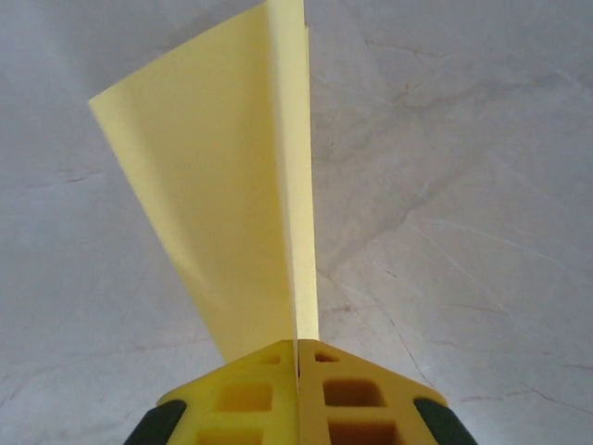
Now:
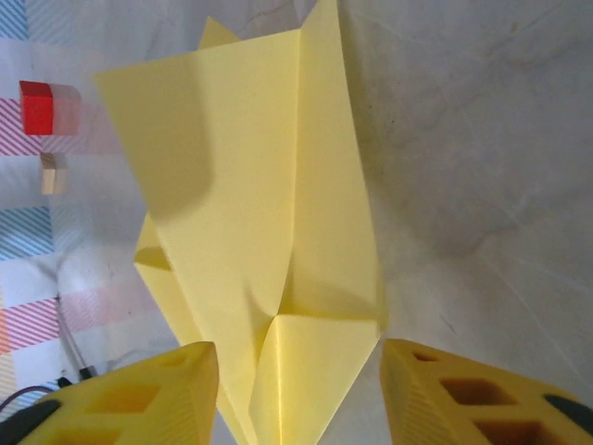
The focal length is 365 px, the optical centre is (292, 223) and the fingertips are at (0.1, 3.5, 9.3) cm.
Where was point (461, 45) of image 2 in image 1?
[376, 94]
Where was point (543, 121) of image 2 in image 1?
[430, 140]
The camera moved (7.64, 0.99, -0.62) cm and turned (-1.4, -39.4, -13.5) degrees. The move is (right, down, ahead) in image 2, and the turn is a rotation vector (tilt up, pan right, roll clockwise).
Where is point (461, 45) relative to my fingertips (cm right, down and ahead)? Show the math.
In image 1: (376, 94)
Lens distortion: small
Corrected for the turn = (376, 94) rotated by (1.4, 39.4, 13.5) degrees = (830, 77)
Parallax in x = 830 - 461 = 369 px
Pixels from centre = 830 - 292 = 538 px
Depth = (focal length * move right - pixels from centre * move ahead) / parallax = (365 * 7.64 - 538 * (-0.62)) / 369 = (2788.6 - (-333.56)) / 369 = 3122.16 / 369 = 8.5 cm
Right of the camera = (x - centre x) * depth / focal length = (461 - 292) * 8.5 / 365 = 3.9 cm
Down from the camera = (y - centre y) * depth / focal length = (45 - 223) * 8.5 / 365 = -4.1 cm
From the fingertips = (right, down, depth) - fingertips = (3.9, -4.1, 8.5) - (0.1, 3.5, 9.3) = (3.8, -7.6, -0.8) cm
Between the fingers? no
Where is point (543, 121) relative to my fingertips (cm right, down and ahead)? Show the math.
In image 1: (430, 140)
Lens distortion: small
Corrected for the turn = (430, 140) rotated by (1.4, 39.4, 13.5) degrees = (974, 165)
Parallax in x = 974 - 543 = 431 px
Pixels from centre = 974 - 292 = 682 px
Depth = (focal length * move right - pixels from centre * move ahead) / parallax = (365 * 7.64 - 682 * (-0.62)) / 431 = (2788.6 - (-422.84)) / 431 = 3211.44 / 431 = 7.5 cm
Right of the camera = (x - centre x) * depth / focal length = (543 - 292) * 7.5 / 365 = 5.2 cm
Down from the camera = (y - centre y) * depth / focal length = (121 - 223) * 7.5 / 365 = -2.1 cm
From the fingertips = (right, down, depth) - fingertips = (5.2, -2.1, 7.5) - (0.1, 3.5, 9.3) = (5.1, -5.6, -1.8) cm
Between the fingers? no
